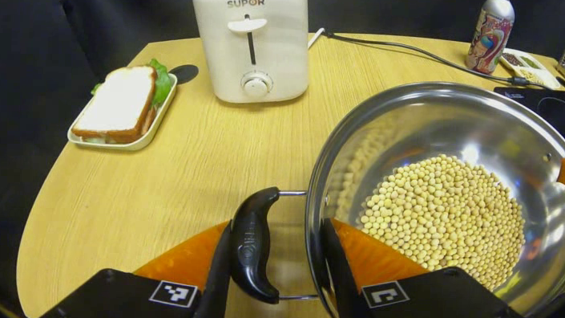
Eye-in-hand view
Tell me the distance from the viewpoint to the point at (179, 152). Answer in millimetres. Leave out the unit.
261
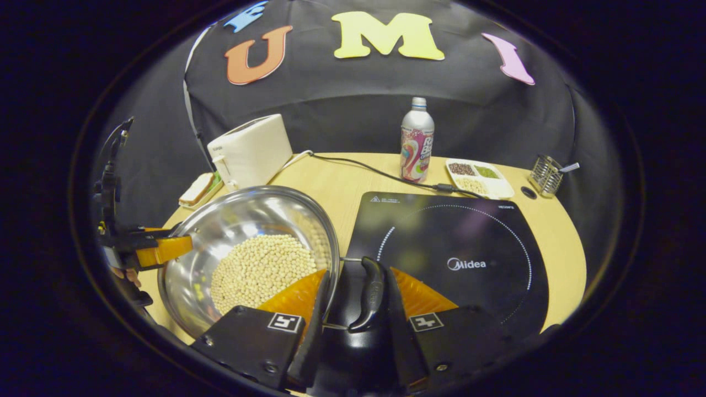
Tell me the distance from the viewpoint to the point at (406, 240). Answer in millimetres. Leave out the unit.
198
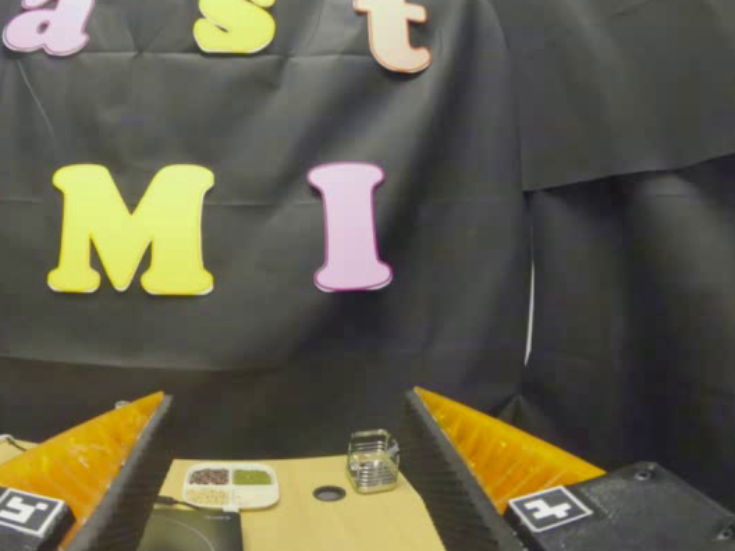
Tell me the distance from the viewpoint to the point at (103, 411). Answer in millimetres. Leave out the unit.
816
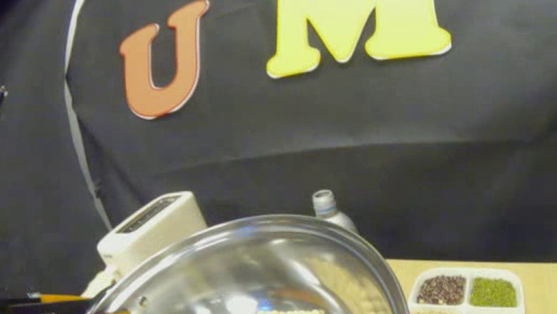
Tell me the distance from the viewpoint to the point at (485, 85). Answer in millimetres. Leave out the unit.
496
